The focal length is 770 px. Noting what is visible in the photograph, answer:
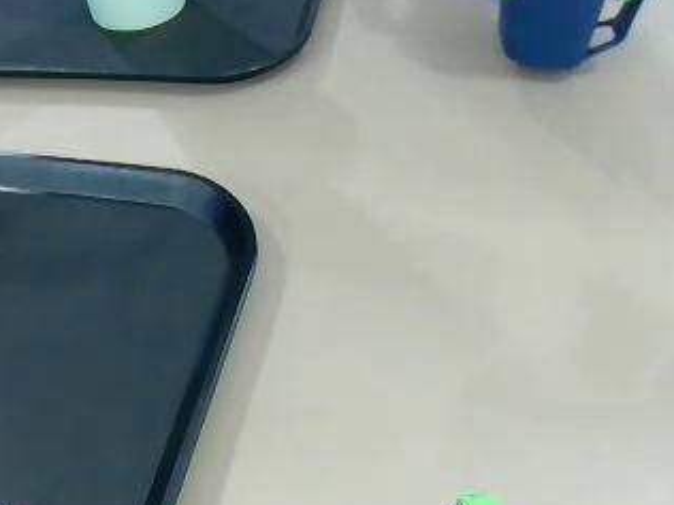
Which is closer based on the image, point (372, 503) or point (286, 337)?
point (372, 503)

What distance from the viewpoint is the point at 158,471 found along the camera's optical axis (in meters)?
0.29

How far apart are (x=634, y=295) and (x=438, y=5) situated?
0.26m

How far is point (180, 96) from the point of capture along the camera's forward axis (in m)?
0.45

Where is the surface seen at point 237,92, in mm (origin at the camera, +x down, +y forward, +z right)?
(-96, 452, -58)

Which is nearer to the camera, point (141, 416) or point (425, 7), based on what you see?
point (141, 416)

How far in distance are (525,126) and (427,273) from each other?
0.13m

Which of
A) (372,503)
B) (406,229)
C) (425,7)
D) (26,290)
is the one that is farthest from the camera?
(425,7)

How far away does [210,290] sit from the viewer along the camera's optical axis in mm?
348

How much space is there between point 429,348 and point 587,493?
0.303 ft

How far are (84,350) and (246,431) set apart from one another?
0.270 feet

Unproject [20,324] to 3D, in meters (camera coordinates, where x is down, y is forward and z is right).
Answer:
(0.032, 0.332, -0.144)

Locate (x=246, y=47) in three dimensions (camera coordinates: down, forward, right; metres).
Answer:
(-0.131, 0.479, -0.055)

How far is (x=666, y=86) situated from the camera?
1.549 feet

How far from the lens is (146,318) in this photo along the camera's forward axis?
1.102ft

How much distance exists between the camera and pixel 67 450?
0.29 metres

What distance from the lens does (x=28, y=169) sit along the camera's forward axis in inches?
15.51

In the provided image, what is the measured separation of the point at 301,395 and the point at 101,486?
90 millimetres

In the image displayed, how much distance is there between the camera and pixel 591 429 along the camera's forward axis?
30.7 centimetres

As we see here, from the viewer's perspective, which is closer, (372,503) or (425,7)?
(372,503)

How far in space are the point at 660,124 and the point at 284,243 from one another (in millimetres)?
247

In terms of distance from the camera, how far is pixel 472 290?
35.5 centimetres

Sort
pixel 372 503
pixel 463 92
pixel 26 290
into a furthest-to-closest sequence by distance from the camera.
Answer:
pixel 463 92 > pixel 26 290 > pixel 372 503
